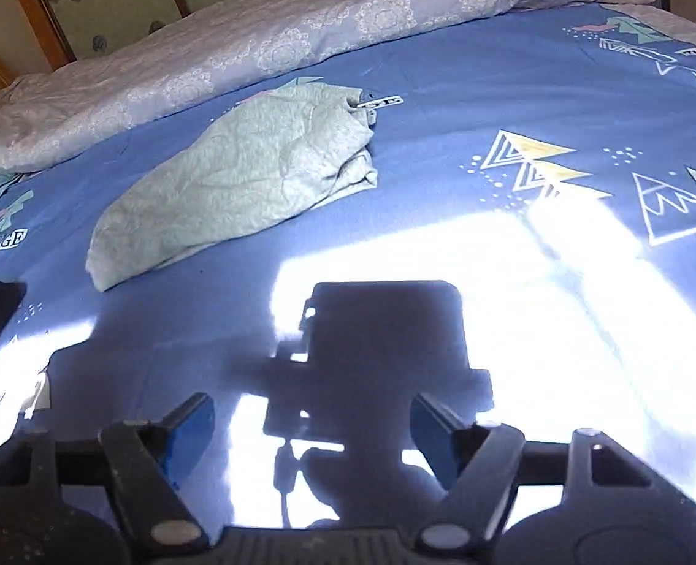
Between the spot at <83, 387> and the spot at <490, 4>, the one that lies farther from the camera is the spot at <490, 4>.
The distance between the lens and the spot at <623, 199> is 11.6 inches.
Going straight from the spot at <623, 199> to the spot at <130, 244> covers 16.7 inches.
Measured from the camera, the spot at <130, 244> is 15.7 inches away.
